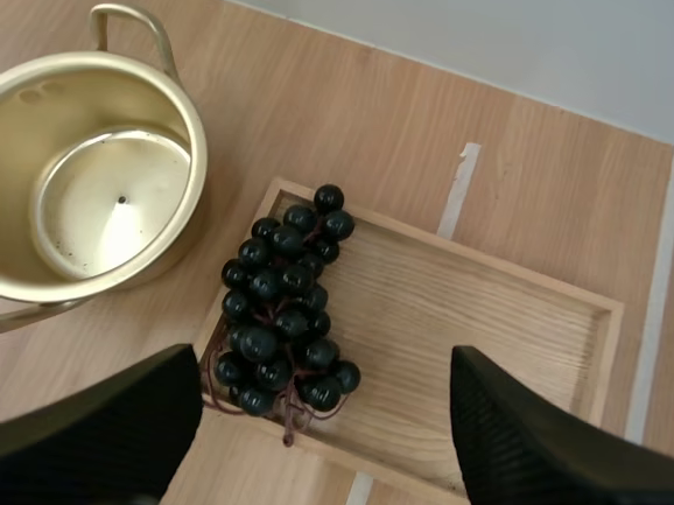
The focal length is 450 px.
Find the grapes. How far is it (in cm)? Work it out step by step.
Pixel: (285, 302)
Opposite edges: (275, 218), (283, 443)
Apparent span = sqrt((283 - 275)**2 + (443 - 218)**2) = 225 px
True span ~ 14.2 cm
Distance from the camera = focal length * true span / apparent span = 450 * 14.2 / 225 = 28.4 cm
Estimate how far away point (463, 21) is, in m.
0.329
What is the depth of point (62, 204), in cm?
33.5
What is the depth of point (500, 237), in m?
0.344
